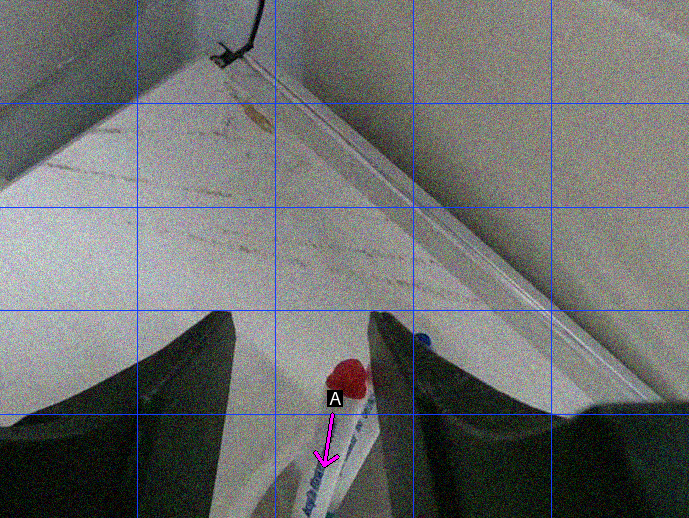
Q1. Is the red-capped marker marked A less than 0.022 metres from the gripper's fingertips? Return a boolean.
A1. False

